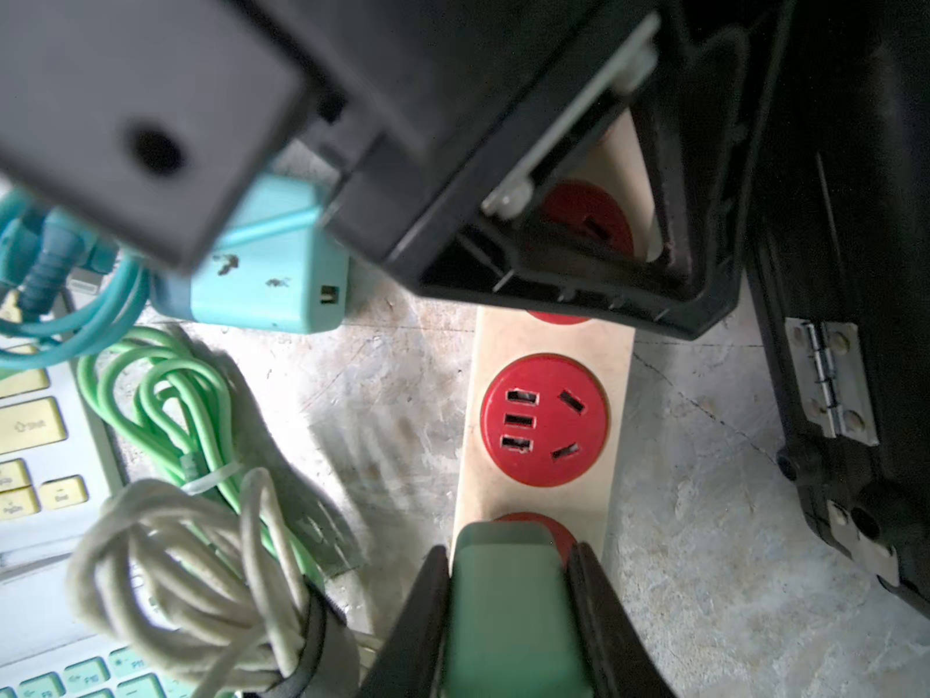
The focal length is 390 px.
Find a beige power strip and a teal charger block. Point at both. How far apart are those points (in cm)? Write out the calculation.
Beige power strip: pixel (514, 335), depth ≈ 11.0 cm
Teal charger block: pixel (274, 282), depth ≈ 10.2 cm
Gap in the image plane ≈ 6.4 cm
Depth gap = 11.0 - 10.2 = 0.8 cm
Distance = sqrt(gap in the image plane^2 + depth gap^2) = sqrt(6.4^2 + 0.8^2) = 6.4 cm
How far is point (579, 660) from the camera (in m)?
0.070
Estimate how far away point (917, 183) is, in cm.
8.1
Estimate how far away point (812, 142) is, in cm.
9.6
